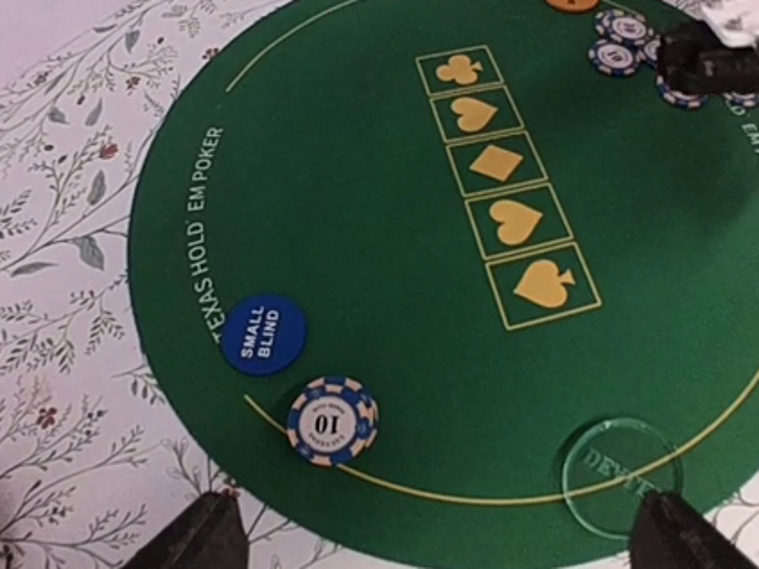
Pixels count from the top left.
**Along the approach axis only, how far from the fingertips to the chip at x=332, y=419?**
Around 5.7 inches to go.

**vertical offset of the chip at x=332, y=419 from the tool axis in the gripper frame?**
Move 4.6 inches down.

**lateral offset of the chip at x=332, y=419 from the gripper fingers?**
Estimate: 2.0 inches to the left.

